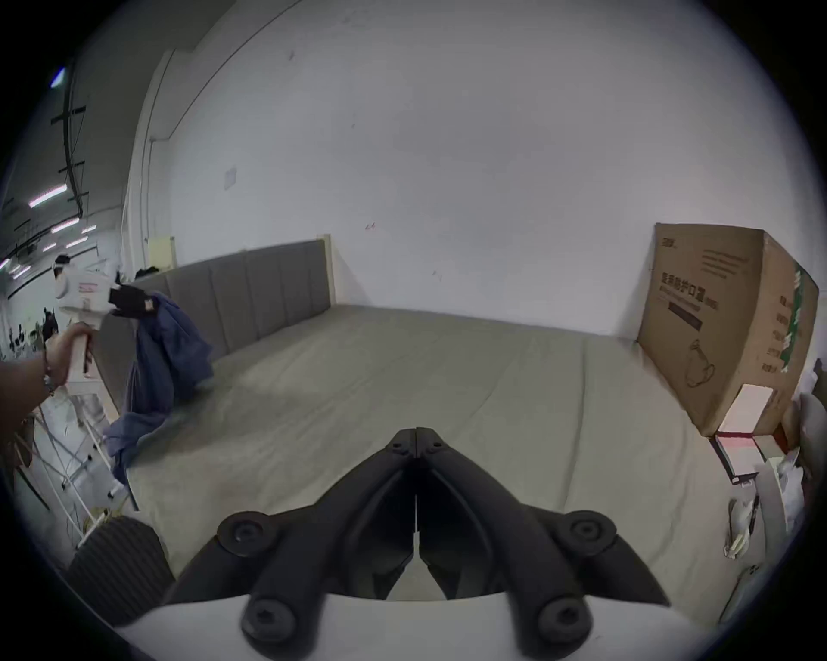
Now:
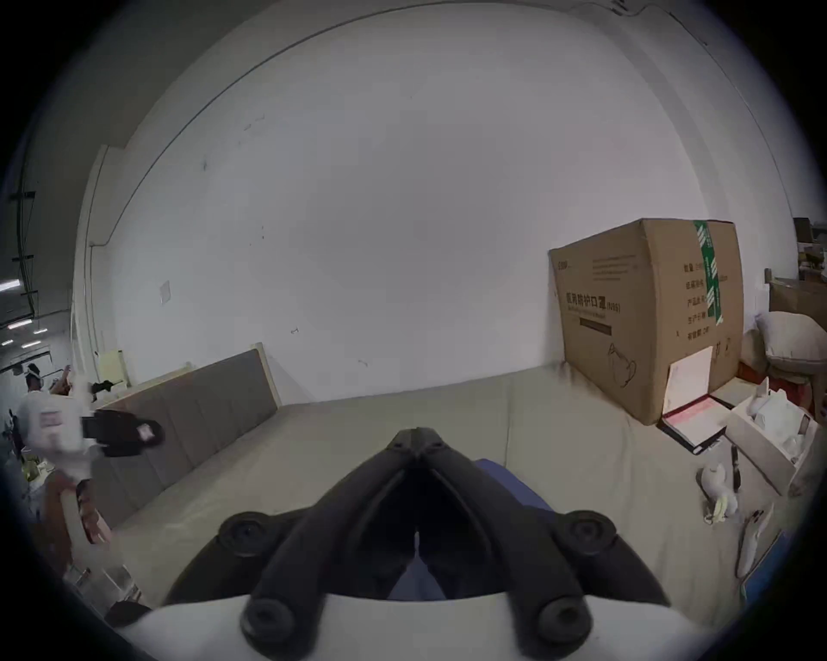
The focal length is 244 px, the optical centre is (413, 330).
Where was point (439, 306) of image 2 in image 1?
[535, 239]
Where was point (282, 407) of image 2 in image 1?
[336, 305]
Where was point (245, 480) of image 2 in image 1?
[285, 372]
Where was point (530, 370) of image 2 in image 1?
[603, 337]
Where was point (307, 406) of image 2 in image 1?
[364, 308]
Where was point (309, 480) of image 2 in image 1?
[361, 385]
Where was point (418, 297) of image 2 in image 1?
[515, 222]
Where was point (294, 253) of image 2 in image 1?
[386, 147]
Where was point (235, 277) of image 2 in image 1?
[312, 165]
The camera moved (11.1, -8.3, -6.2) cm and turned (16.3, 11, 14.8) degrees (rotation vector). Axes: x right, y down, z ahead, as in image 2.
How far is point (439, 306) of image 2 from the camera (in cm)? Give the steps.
Same point in image 1: (535, 239)
Lens distortion: too large to triangulate
Depth by eye ≈ 104.3 cm
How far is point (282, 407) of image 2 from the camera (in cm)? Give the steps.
Same point in image 1: (336, 305)
Lens distortion: too large to triangulate
Depth by eye ≈ 120.6 cm
